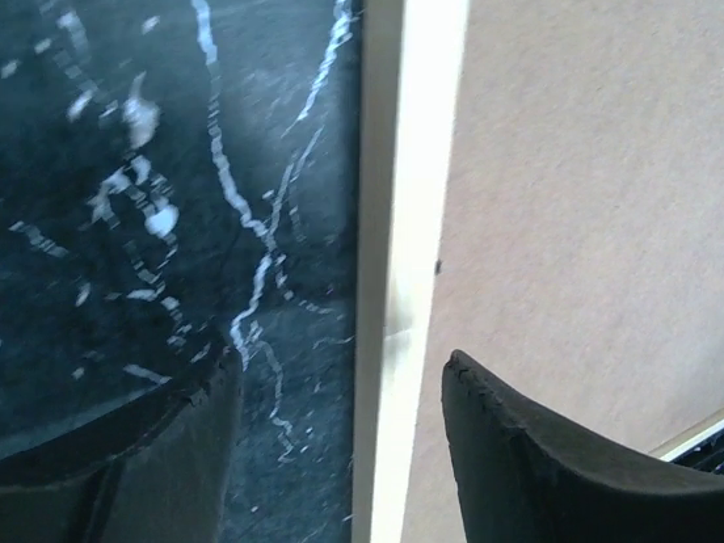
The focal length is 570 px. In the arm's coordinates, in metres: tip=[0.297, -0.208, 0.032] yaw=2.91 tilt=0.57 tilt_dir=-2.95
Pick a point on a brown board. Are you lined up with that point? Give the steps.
Brown board: at (685, 113)
Spot straight below the gripper: (311, 320)
Gap right in the image ~ 0.139 m
Gap up in the image ~ 0.038 m
Image right, in the arm's axes = (cos(yaw), sin(yaw)) = (cos(2.91), sin(2.91)) = (-0.973, 0.230)
Image up, in the arm's axes = (-sin(yaw), cos(yaw)) = (-0.230, -0.973)
Move = gap right * image right + gap up * image up = 0.139 * (-0.973, 0.230) + 0.038 * (-0.230, -0.973) = (-0.144, -0.005) m
Target = tip + move = (0.297, -0.208) + (-0.144, -0.005) = (0.153, -0.213) m
Length of the move = sqrt((-0.144)**2 + (-0.005)**2) = 0.144 m
Lined up (within 0.02 m)? 0.144 >= 0.02, so no
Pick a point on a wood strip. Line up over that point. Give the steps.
Wood strip: at (415, 0)
Spot straight below the gripper: (311, 320)
Gap right in the image ~ 0.022 m
Gap up in the image ~ 0.082 m
Image right, in the arm's axes = (cos(yaw), sin(yaw)) = (cos(2.91), sin(2.91)) = (-0.973, 0.230)
Image up, in the arm's axes = (-sin(yaw), cos(yaw)) = (-0.230, -0.973)
Move = gap right * image right + gap up * image up = 0.022 * (-0.973, 0.230) + 0.082 * (-0.230, -0.973) = (-0.040, -0.075) m
Target = tip + move = (0.297, -0.208) + (-0.040, -0.075) = (0.257, -0.283) m
Length of the move = sqrt((-0.040)**2 + (-0.075)**2) = 0.085 m
Lined up to begin with (within 0.02 m)? 0.085 >= 0.02, so no
